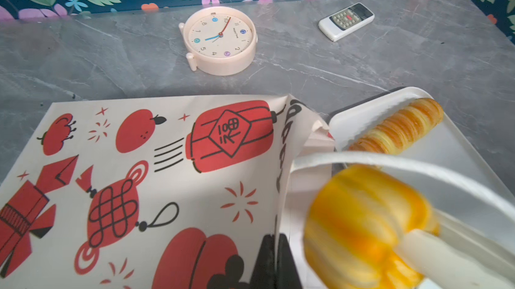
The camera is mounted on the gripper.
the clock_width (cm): 12
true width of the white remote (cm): 5
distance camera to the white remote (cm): 43
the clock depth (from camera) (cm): 36
